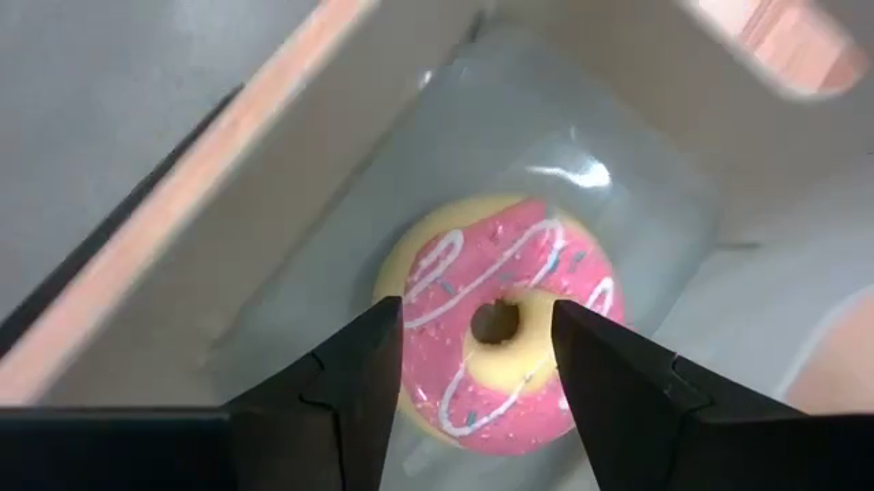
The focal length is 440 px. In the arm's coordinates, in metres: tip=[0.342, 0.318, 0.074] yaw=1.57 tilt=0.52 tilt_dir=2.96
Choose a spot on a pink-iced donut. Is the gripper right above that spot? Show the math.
Pink-iced donut: pixel (495, 325)
Spot straight below the gripper: (468, 326)
Error right in the image ≈ 0.009 m
Error up in the image ≈ 0.001 m
Image right, in the arm's axes = (cos(yaw), sin(yaw)) = (cos(1.57), sin(1.57)) = (0.001, 1.000)
Image up, in the arm's axes = (-sin(yaw), cos(yaw)) = (-1.000, 0.001)
Move = error right · image right + error up · image up = 0.009 · (0.001, 1.000) + 0.001 · (-1.000, 0.001) = (-0.001, 0.009) m
Target = tip + move = (0.342, 0.318) + (-0.001, 0.009) = (0.341, 0.327) m
Distance to move = √((-0.001)² + 0.009²) = 0.009 m
Lined up (within 0.02 m)? 0.009 < 0.02, so yes
